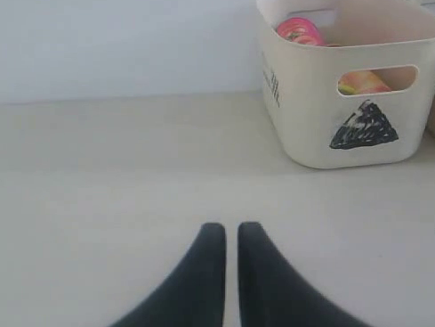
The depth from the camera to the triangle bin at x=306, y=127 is 441 mm.
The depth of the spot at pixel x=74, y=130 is 589 mm.
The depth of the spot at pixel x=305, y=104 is 426 mm.
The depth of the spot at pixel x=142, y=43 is 625 mm.
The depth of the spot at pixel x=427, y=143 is 511 mm.
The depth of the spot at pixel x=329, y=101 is 415 mm.
